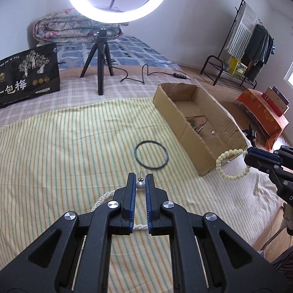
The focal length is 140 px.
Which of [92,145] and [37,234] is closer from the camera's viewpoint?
[37,234]

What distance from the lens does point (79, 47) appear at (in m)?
0.657

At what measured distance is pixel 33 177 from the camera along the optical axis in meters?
0.182

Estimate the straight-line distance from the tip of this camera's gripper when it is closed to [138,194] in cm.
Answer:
10.8

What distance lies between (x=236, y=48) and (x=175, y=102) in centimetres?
196.9

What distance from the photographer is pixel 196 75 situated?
1687mm

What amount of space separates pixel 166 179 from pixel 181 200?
0.159 ft

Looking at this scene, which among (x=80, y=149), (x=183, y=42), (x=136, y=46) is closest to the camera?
(x=80, y=149)

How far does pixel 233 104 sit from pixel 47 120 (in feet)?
6.036

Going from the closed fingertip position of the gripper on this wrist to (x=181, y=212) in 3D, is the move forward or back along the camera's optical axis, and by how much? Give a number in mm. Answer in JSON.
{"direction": "back", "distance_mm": 59}

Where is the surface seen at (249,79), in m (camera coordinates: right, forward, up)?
(1.875, 1.756, 1.180)

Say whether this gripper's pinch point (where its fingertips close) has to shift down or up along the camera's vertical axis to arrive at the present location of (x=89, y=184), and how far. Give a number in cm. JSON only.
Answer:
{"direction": "down", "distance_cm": 3.5}

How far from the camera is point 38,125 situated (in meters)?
0.246

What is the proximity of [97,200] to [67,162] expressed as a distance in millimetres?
90

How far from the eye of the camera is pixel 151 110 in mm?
365

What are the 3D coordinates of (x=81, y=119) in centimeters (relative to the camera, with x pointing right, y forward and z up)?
(-14.7, 28.8, 6.0)

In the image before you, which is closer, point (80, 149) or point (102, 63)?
point (80, 149)

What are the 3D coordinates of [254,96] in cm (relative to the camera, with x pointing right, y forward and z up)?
(129.5, 119.2, 57.7)

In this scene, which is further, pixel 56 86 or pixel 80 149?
pixel 56 86

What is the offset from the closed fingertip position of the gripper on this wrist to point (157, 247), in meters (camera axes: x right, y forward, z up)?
(0.026, 0.048, -0.131)

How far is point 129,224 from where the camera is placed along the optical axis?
0.068 meters

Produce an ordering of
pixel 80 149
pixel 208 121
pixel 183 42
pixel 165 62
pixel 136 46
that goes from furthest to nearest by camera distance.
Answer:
1. pixel 183 42
2. pixel 136 46
3. pixel 165 62
4. pixel 208 121
5. pixel 80 149

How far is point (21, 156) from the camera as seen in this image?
0.191m

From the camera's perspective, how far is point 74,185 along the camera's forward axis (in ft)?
0.666

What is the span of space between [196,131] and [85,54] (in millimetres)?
700

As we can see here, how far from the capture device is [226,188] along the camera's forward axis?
0.277 meters

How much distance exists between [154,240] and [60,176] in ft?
0.621
